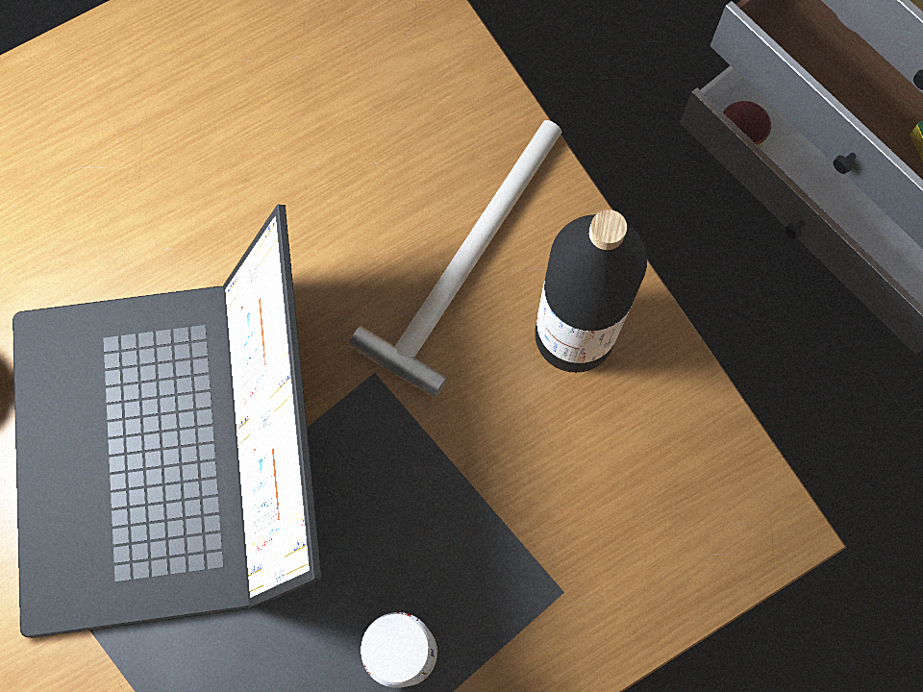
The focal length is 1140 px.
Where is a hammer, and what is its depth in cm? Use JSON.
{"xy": [455, 275], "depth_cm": 124.3}
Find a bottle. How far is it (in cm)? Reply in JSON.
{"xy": [588, 290], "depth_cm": 100.4}
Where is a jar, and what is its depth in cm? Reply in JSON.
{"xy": [398, 650], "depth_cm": 101.0}
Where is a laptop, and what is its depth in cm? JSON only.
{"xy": [163, 452], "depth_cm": 120.1}
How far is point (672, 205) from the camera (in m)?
2.03
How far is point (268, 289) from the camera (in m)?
1.09
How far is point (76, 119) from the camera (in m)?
1.33
